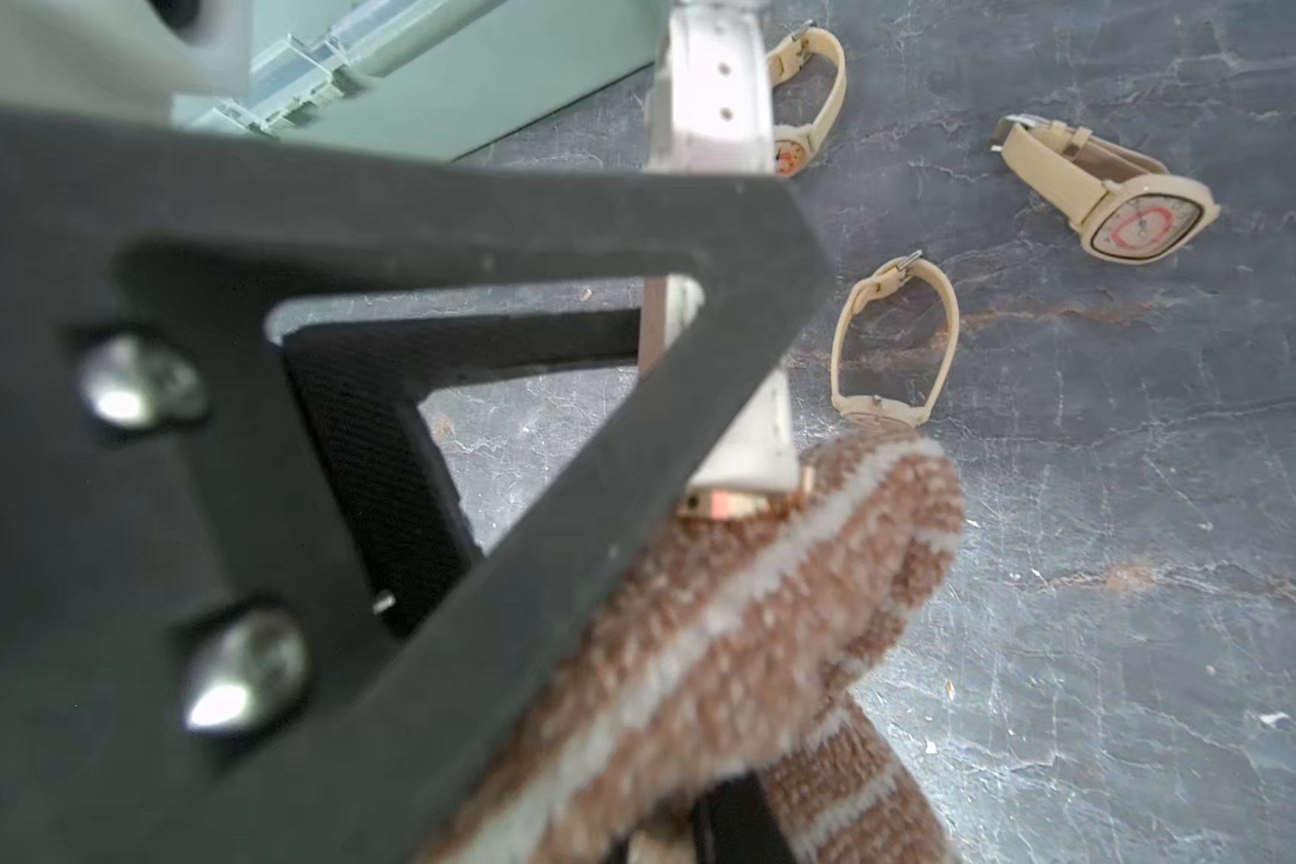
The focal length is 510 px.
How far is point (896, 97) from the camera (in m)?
0.26
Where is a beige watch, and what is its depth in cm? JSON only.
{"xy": [1135, 212], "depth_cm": 19.4}
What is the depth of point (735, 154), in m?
0.06
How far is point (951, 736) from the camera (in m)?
0.22
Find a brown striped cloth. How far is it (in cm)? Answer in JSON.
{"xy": [710, 721], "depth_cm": 5.8}
